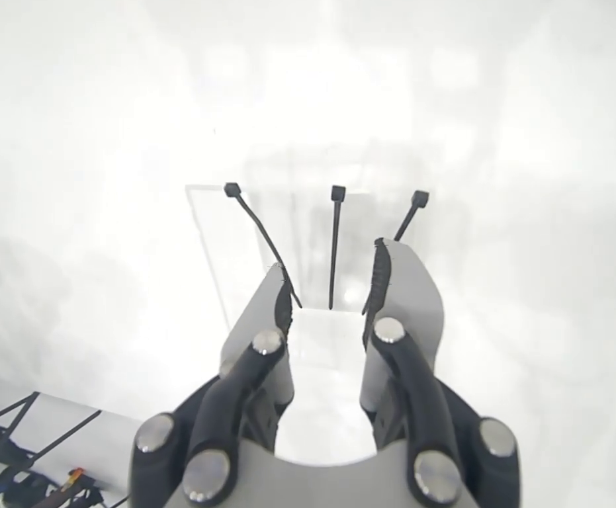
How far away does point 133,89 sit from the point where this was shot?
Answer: Roughly 151 mm.
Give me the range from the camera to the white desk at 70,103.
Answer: Roughly 165 mm.
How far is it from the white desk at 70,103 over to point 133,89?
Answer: Roughly 41 mm.
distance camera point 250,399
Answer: Roughly 66 mm.
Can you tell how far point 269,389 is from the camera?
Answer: Roughly 71 mm.
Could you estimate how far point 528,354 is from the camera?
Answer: Roughly 156 mm.
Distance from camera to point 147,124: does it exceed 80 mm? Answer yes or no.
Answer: Yes.
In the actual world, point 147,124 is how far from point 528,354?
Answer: Roughly 238 mm.
